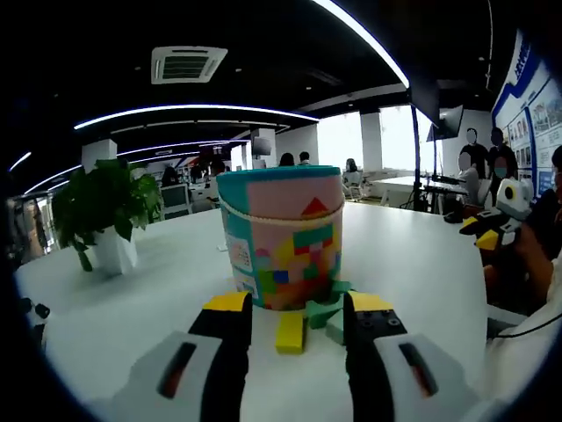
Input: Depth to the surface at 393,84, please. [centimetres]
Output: about 282.1 cm
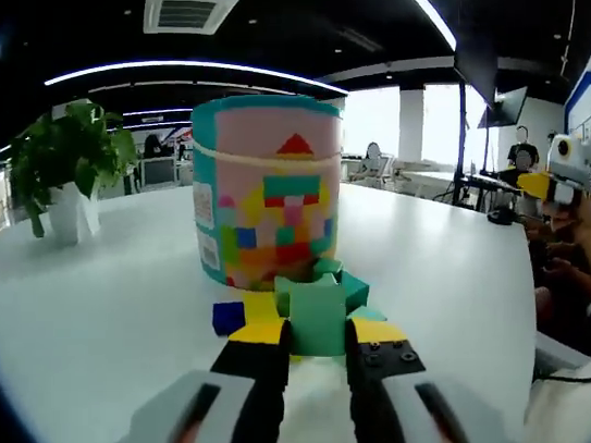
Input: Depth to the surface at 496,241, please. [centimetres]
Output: about 36.2 cm
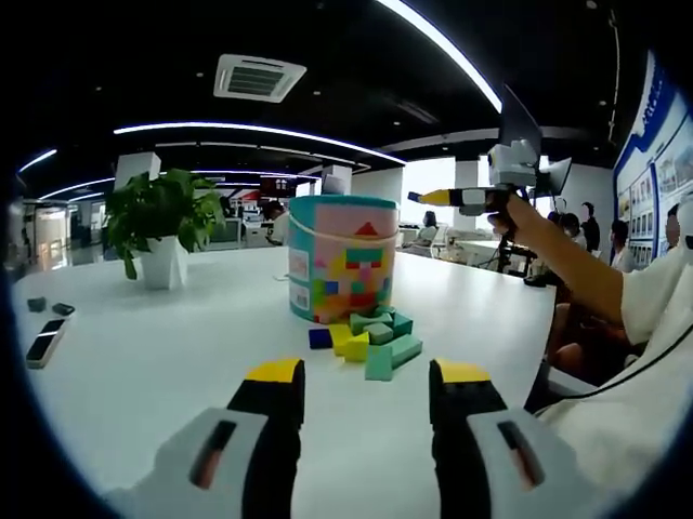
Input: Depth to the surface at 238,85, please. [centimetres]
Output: about 170.9 cm
